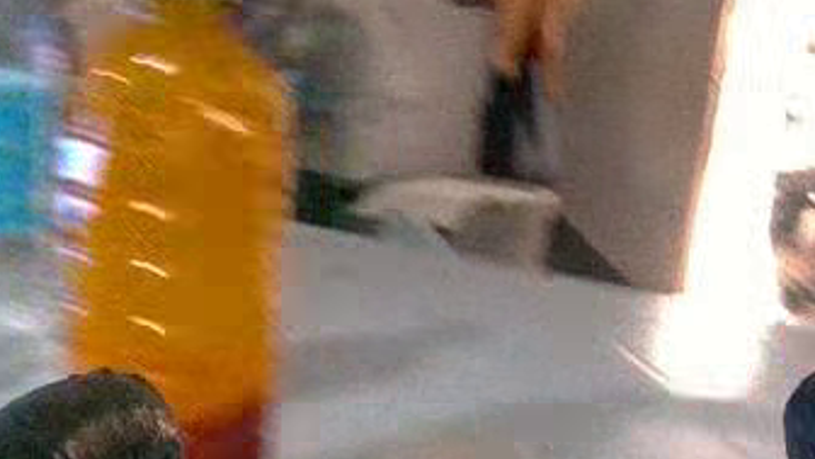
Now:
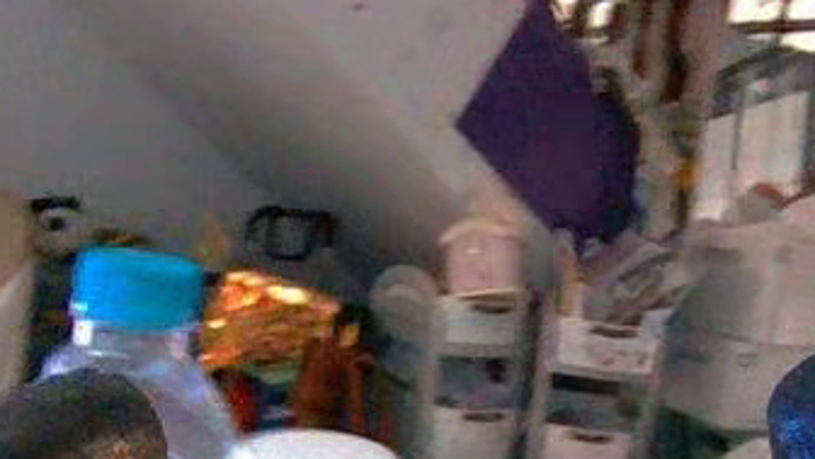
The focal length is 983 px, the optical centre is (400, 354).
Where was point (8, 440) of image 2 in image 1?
on the gripper
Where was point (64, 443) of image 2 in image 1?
on the gripper
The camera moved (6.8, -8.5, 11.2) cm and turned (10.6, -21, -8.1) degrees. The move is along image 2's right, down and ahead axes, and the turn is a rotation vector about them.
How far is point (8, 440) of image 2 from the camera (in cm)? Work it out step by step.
In image 1: it moves with the camera, so can't triangulate
Depth ~ 7.3 cm
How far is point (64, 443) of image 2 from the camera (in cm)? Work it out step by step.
In image 1: it moves with the camera, so can't triangulate
Depth ~ 7.9 cm
